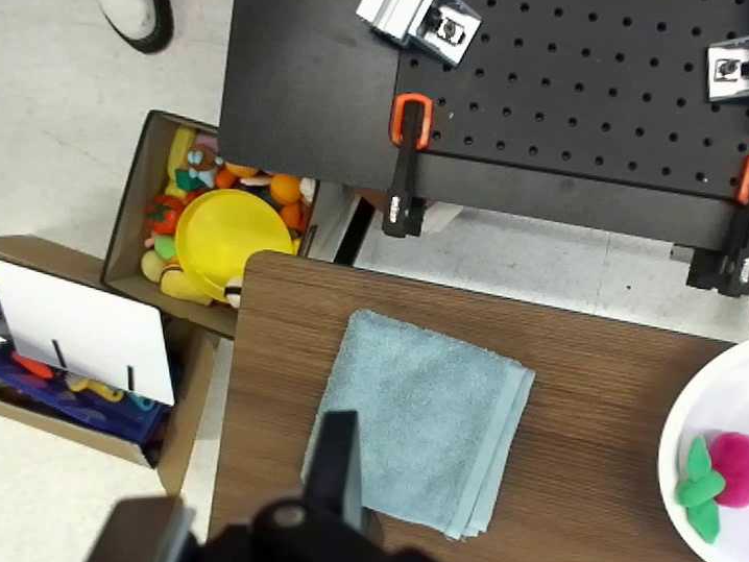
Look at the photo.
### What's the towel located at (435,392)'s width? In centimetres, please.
My estimate is 16.5 cm.

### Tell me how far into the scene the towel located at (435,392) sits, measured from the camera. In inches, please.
I'd estimate 24.6 in.

